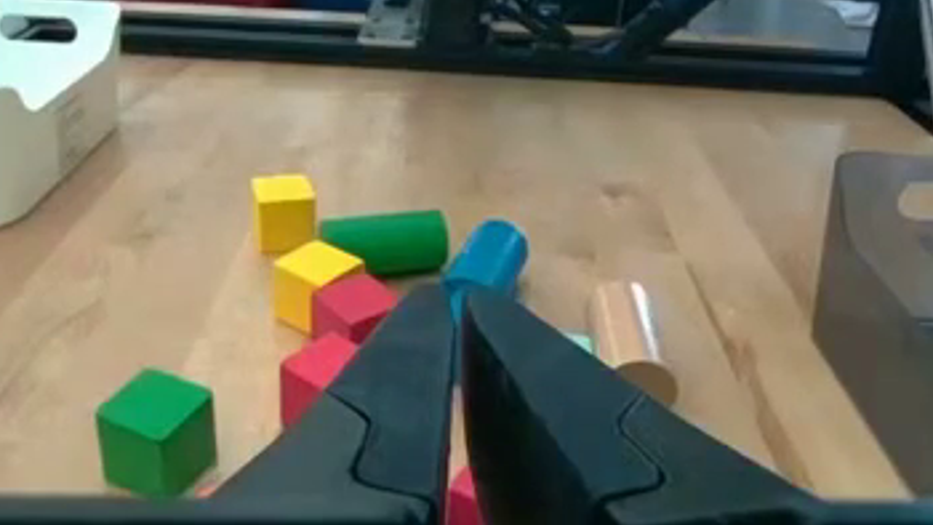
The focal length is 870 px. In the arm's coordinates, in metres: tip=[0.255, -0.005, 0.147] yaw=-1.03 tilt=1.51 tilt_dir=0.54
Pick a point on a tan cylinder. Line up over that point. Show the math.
Tan cylinder: at (622, 315)
Going straight down, the gripper lands: below the image
Gap right in the image ≈ 0.096 m
Gap up in the image ≈ 0.216 m
Image right, in the arm's axes = (cos(yaw), sin(yaw)) = (cos(-1.03), sin(-1.03)) = (0.515, -0.857)
Image up, in the arm's axes = (-sin(yaw), cos(yaw)) = (0.857, 0.515)
Move = gap right · image right + gap up · image up = 0.096 · (0.515, -0.857) + 0.216 · (0.857, 0.515) = (0.235, 0.029) m
Target = tip + move = (0.255, -0.005) + (0.235, 0.029) = (0.490, 0.024) m
Length of the move = √(0.235² + 0.029²) = 0.237 m
Already lined up (within 0.02 m)? 0.237 ≥ 0.02, so no
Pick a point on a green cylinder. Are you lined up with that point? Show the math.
Green cylinder: at (398, 243)
Going straight down, the gripper lands: below the image
Gap right in the image ≈ 0.004 m
Gap up in the image ≈ 0.285 m
Image right, in the arm's axes = (cos(yaw), sin(yaw)) = (cos(-1.03), sin(-1.03)) = (0.515, -0.857)
Image up, in the arm's axes = (-sin(yaw), cos(yaw)) = (0.857, 0.515)
Move = gap right · image right + gap up · image up = 0.004 · (0.515, -0.857) + 0.285 · (0.857, 0.515) = (0.246, 0.143) m
Target = tip + move = (0.255, -0.005) + (0.246, 0.143) = (0.501, 0.138) m
Length of the move = √(0.246² + 0.143²) = 0.285 m
Lined up (within 0.02 m)? 0.285 ≥ 0.02, so no
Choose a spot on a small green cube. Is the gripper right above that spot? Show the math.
Small green cube: at (155, 417)
Going straight down, the gripper lands: below the image
Gap right in the image ≈ -0.081 m
Gap up in the image ≈ 0.143 m
Image right, in the arm's axes = (cos(yaw), sin(yaw)) = (cos(-1.03), sin(-1.03)) = (0.515, -0.857)
Image up, in the arm's axes = (-sin(yaw), cos(yaw)) = (0.857, 0.515)
Move = gap right · image right + gap up · image up = -0.081 · (0.515, -0.857) + 0.143 · (0.857, 0.515) = (0.081, 0.143) m
Target = tip + move = (0.255, -0.005) + (0.081, 0.143) = (0.336, 0.138) m
Length of the move = √(0.081² + 0.143²) = 0.164 m
Lined up (within 0.02 m)? 0.164 ≥ 0.02, so no
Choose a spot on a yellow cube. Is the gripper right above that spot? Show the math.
Yellow cube: at (315, 262)
Going straight down, the gripper lands: below the image
Gap right in the image ≈ -0.034 m
Gap up in the image ≈ 0.248 m
Image right, in the arm's axes = (cos(yaw), sin(yaw)) = (cos(-1.03), sin(-1.03)) = (0.515, -0.857)
Image up, in the arm's axes = (-sin(yaw), cos(yaw)) = (0.857, 0.515)
Move = gap right · image right + gap up · image up = -0.034 · (0.515, -0.857) + 0.248 · (0.857, 0.515) = (0.195, 0.157) m
Target = tip + move = (0.255, -0.005) + (0.195, 0.157) = (0.450, 0.152) m
Length of the move = √(0.195² + 0.157²) = 0.250 m
Lined up (within 0.02 m)? 0.250 ≥ 0.02, so no
